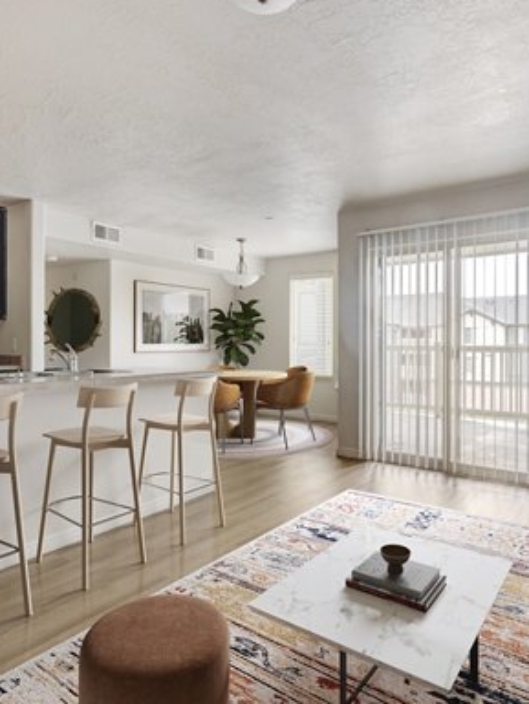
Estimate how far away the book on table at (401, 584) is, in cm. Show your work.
Edge pixels: (356, 566), (433, 586)
Physical size ≈ 26.4 cm
Apparent size = √((433 - 356)² + (586 - 566)²) = 80 px
Focal length ≈ 500 px
Depth = focal length · physical size / apparent size = 500 · 26.4 / 80 = 165.0 cm
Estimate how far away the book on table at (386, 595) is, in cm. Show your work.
Edge pixels: (345, 585), (445, 583)
Physical size ≈ 32.6 cm
Apparent size = √((445 - 345)² + (585 - 583)²) = 100 px
Depth = focal length · physical size / apparent size = 500 · 32.6 / 100 = 163.0 cm
